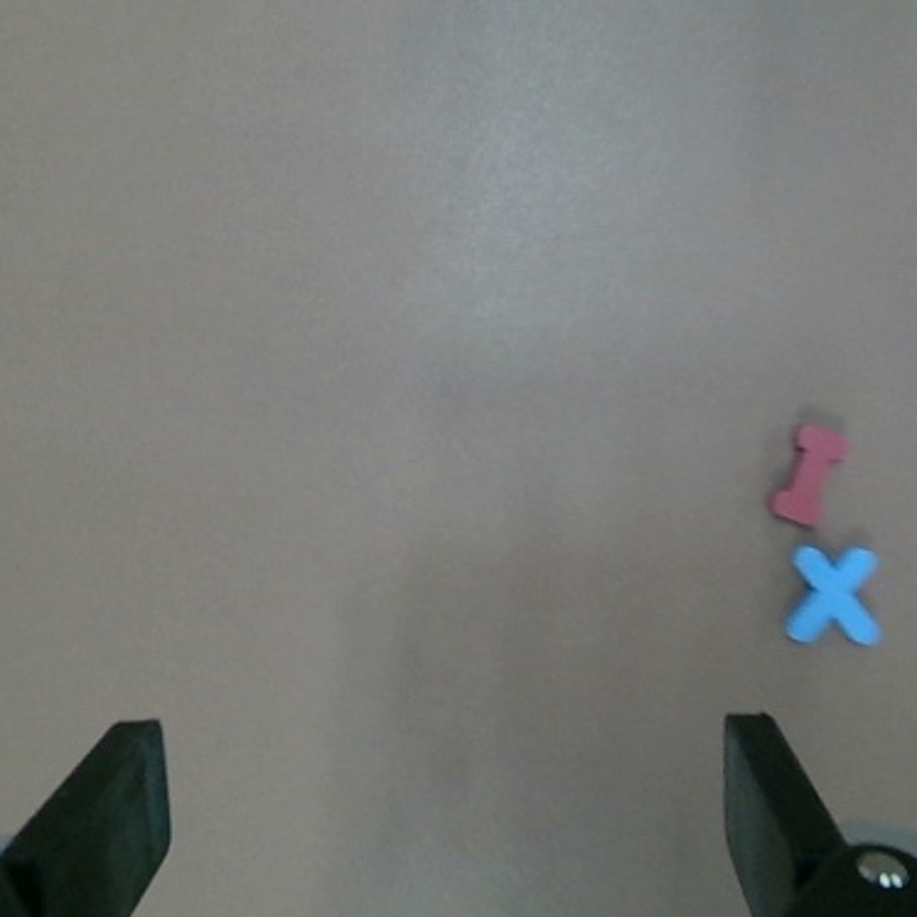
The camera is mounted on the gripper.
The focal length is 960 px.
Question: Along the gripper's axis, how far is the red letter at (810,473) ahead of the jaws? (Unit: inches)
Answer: 6.0 in.

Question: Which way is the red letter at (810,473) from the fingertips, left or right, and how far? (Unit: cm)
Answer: Right 11.2 cm.

